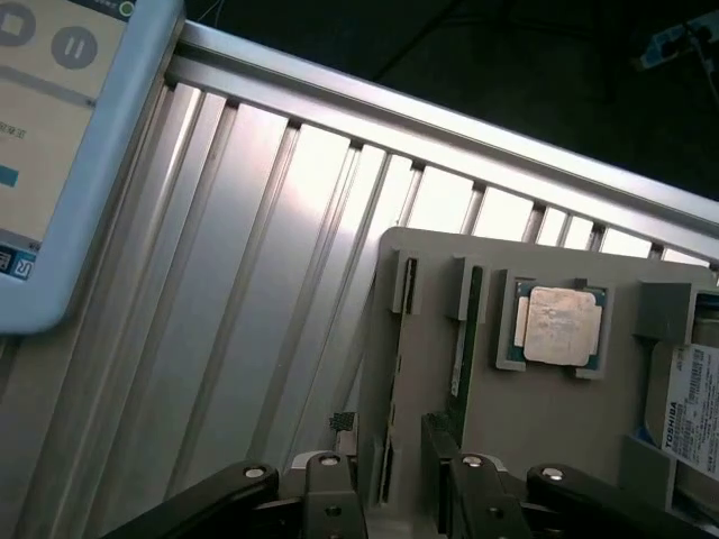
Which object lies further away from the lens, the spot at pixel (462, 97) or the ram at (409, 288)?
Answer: the spot at pixel (462, 97)
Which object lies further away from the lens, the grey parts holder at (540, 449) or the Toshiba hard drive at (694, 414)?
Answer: the grey parts holder
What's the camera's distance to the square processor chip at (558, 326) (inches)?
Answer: 9.9 inches
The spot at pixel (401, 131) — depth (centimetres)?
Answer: 27.4 centimetres
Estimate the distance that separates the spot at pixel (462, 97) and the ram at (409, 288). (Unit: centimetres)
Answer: 100.2 centimetres
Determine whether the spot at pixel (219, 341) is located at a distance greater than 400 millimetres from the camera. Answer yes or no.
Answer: no
